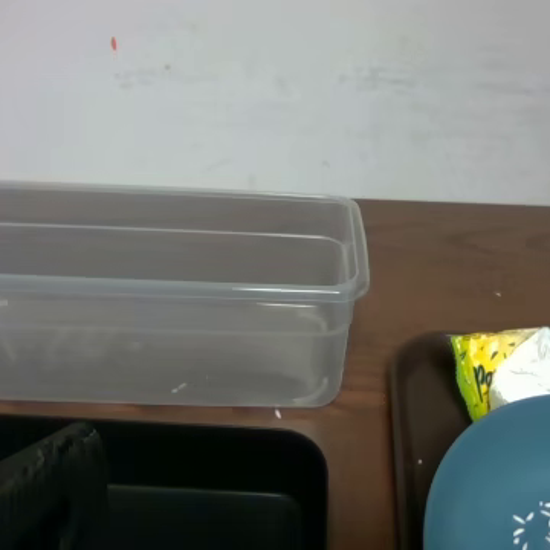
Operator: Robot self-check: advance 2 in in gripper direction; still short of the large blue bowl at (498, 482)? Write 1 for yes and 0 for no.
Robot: 1
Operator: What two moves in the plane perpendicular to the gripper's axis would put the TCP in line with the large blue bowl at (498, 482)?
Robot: right by 0.087 m / down by 0.137 m
